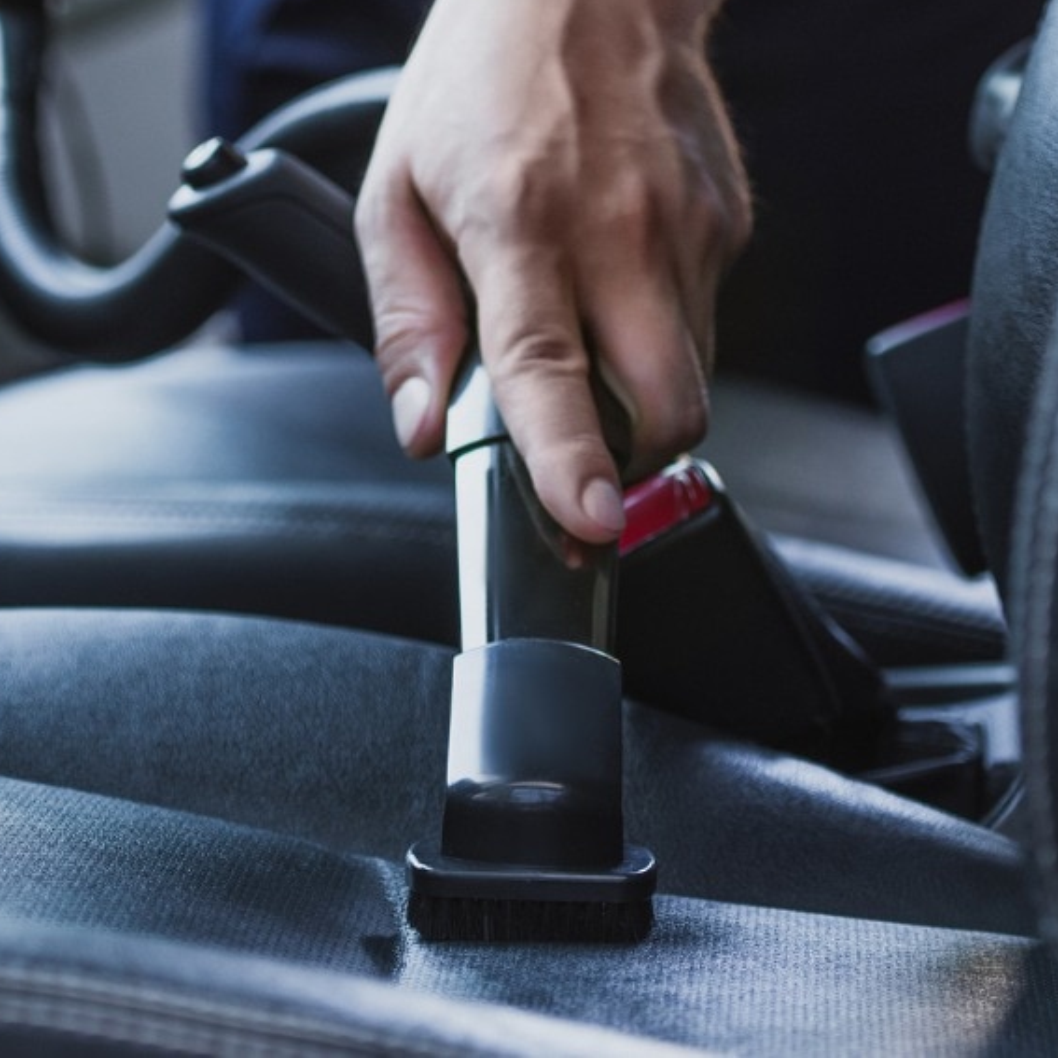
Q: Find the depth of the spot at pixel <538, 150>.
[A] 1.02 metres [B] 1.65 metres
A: [A]
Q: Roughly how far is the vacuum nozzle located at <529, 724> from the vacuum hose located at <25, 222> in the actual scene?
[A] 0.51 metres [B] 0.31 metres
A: [A]
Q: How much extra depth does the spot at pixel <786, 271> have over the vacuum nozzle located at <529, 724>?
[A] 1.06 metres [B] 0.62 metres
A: [B]
